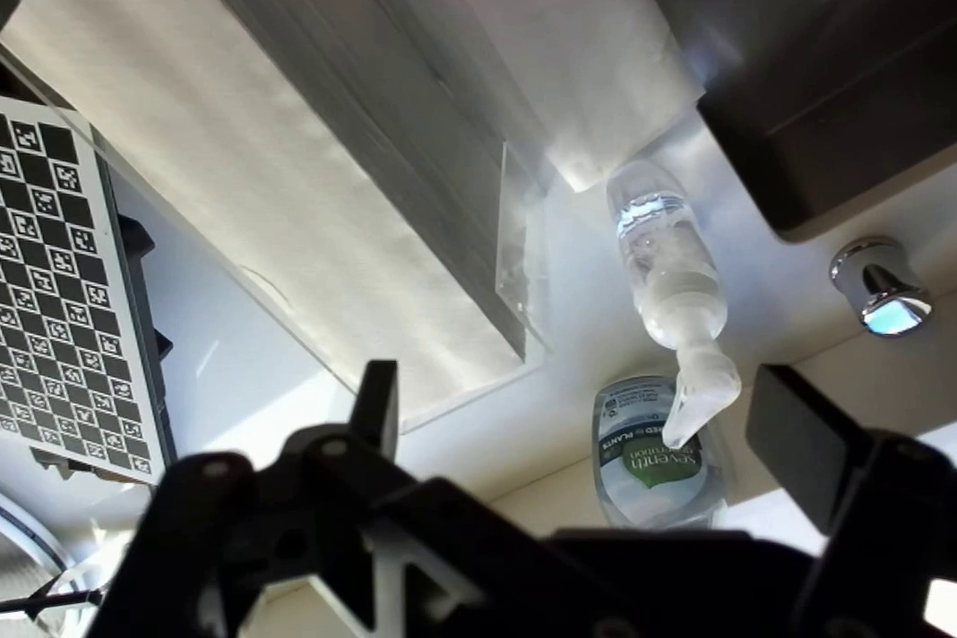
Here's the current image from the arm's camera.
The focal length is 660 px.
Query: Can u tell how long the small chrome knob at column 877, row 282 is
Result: It measures roughly 7 cm.
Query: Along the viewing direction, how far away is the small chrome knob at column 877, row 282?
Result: It's 42 cm away.
